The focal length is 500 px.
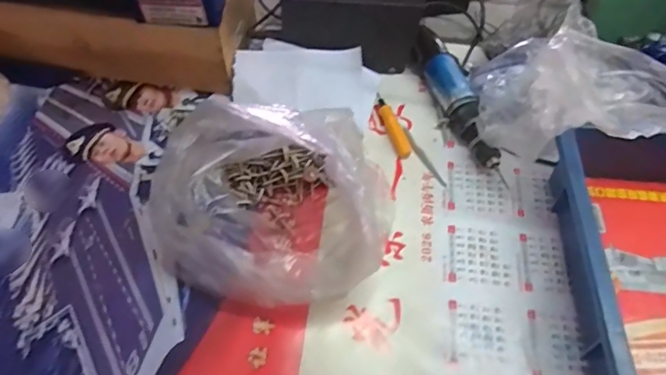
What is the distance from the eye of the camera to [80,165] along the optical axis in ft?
1.796

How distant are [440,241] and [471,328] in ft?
0.298

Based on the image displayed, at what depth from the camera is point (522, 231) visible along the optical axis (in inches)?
20.12

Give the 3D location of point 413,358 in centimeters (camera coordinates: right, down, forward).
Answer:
(7.0, 14.8, 43.6)

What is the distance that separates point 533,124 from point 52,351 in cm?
47.2

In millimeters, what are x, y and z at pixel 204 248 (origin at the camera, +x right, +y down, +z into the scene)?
(-113, 54, 444)

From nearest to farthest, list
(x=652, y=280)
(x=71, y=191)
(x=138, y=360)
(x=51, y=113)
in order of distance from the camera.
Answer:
(x=138, y=360), (x=652, y=280), (x=71, y=191), (x=51, y=113)

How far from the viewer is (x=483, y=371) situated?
42.9 centimetres

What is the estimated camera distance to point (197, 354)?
43.3cm

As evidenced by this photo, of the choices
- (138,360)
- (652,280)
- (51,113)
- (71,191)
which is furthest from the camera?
(51,113)

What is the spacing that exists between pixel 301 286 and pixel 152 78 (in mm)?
337

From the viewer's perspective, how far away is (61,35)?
566mm

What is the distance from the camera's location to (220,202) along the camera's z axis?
47.2cm

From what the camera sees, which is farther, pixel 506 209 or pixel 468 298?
pixel 506 209

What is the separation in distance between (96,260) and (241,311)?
0.151 m

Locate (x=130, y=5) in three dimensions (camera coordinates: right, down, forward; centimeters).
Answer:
(-20.4, -18.4, 51.0)

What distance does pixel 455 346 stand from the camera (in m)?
0.442

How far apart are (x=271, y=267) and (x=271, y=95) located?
0.222m

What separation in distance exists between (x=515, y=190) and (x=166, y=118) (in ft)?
1.310

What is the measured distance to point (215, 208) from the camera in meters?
0.468

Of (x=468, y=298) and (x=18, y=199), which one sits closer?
(x=468, y=298)

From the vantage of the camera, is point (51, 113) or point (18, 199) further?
point (51, 113)

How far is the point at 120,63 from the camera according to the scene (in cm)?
59.5
